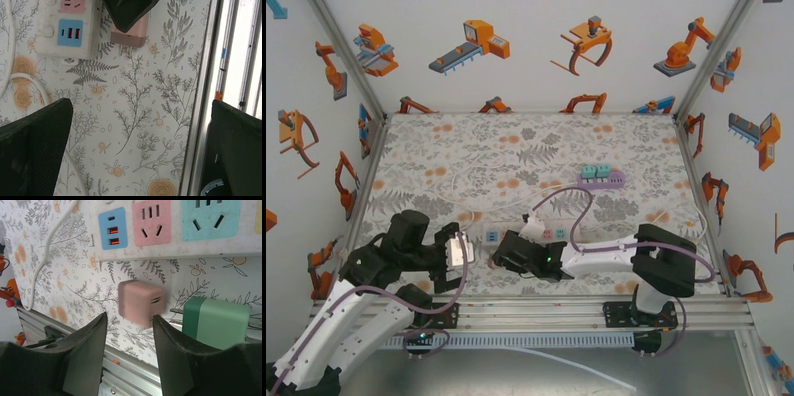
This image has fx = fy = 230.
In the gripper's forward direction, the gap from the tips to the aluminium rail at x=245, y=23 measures 14.9 centimetres.
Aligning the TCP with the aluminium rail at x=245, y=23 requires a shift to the right.
